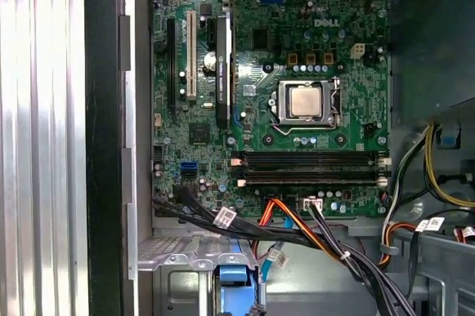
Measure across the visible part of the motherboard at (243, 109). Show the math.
True size ≈ 24.5 cm
Edge pixels: (154, 109), (388, 109)
Size in pixels = 388 - 154 = 234 px
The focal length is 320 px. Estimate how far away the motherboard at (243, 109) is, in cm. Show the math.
Depth = focal length * true size / size in pixels = 320 * 24.5 / 234 = 33.5 cm
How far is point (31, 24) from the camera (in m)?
0.350
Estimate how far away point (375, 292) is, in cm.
26.4
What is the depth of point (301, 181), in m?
0.327
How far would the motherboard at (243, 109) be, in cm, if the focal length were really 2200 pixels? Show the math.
Depth = focal length * true size / size in pixels = 2200 * 24.5 / 234 = 230.3 cm
